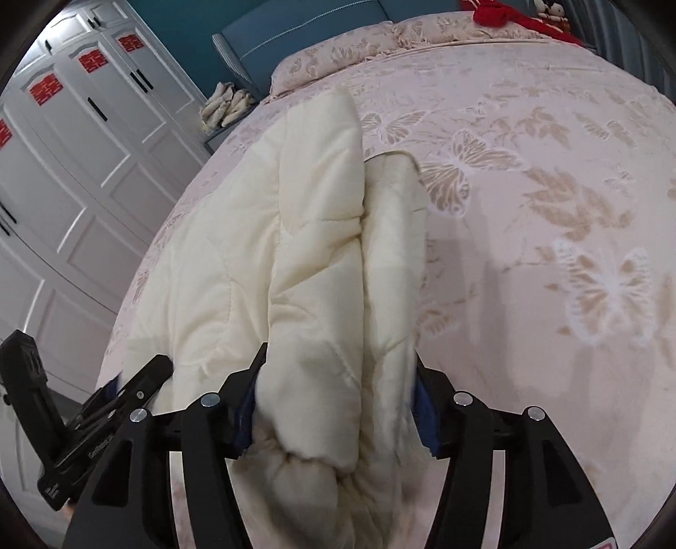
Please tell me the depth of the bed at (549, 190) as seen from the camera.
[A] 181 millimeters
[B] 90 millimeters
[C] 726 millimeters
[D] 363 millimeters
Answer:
A
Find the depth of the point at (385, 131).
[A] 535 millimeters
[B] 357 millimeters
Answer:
B
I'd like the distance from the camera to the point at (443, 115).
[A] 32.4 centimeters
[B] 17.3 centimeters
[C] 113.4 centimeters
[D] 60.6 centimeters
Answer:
A
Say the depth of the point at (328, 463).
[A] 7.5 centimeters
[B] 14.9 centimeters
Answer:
A
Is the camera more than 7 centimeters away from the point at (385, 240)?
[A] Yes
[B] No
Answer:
A
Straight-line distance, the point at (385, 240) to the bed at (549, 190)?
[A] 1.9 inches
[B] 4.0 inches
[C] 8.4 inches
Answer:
C
